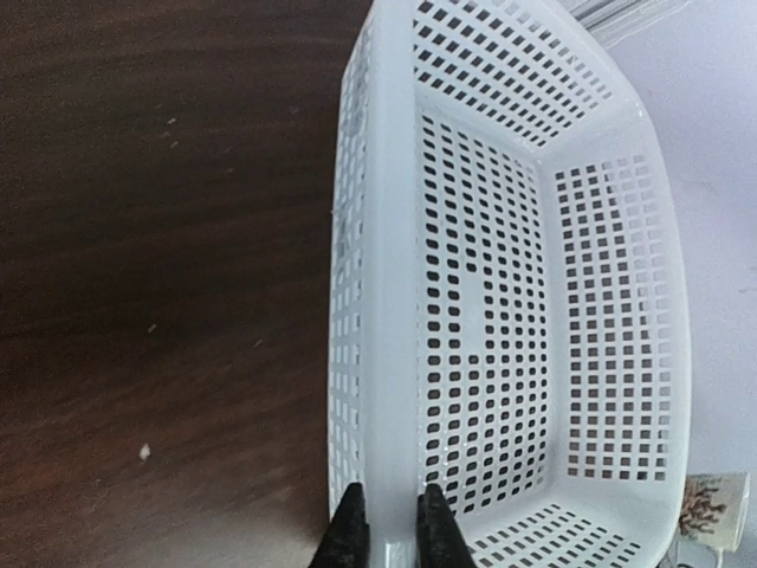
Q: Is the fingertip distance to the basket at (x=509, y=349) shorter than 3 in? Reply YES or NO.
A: NO.
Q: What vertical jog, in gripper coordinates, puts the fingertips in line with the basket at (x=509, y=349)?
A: 1.8 in down.
